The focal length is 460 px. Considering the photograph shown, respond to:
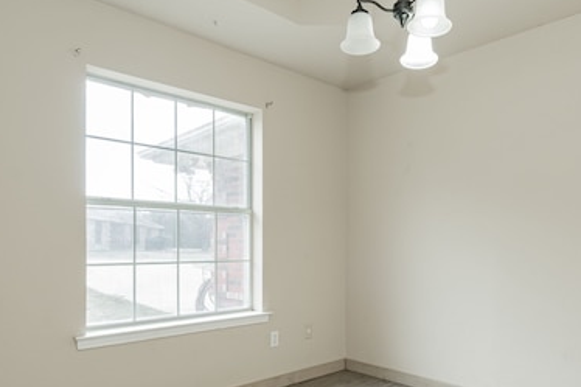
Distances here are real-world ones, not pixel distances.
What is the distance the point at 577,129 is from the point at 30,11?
135 inches

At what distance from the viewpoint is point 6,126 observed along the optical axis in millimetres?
2702

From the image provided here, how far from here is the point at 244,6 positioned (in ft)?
10.2

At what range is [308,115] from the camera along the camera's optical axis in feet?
13.9

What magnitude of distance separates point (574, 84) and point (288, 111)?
7.17ft

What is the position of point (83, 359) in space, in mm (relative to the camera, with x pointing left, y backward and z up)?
(1256, -2798, -1023)

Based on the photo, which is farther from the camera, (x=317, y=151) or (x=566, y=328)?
(x=317, y=151)

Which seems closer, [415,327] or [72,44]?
[72,44]

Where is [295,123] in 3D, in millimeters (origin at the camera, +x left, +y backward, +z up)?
(-63, -4139, 596)

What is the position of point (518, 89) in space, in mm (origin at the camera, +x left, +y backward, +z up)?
(-1660, -3309, 745)

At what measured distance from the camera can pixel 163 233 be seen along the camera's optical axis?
3330mm

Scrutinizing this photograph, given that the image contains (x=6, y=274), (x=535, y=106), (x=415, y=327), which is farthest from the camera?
(x=415, y=327)

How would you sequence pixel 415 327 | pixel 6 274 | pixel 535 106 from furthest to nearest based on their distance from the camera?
pixel 415 327 > pixel 535 106 > pixel 6 274

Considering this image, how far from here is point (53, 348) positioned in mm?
2708

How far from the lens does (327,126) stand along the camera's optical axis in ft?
14.4

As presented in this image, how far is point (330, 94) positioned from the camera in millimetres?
4455

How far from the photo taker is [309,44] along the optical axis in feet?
11.8

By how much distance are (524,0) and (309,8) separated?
1.38m

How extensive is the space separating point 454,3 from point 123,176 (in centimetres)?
241

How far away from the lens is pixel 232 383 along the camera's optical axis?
11.4 ft

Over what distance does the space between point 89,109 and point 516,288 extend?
3.16m

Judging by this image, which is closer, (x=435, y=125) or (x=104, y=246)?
(x=104, y=246)

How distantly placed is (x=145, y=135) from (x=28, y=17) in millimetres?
900
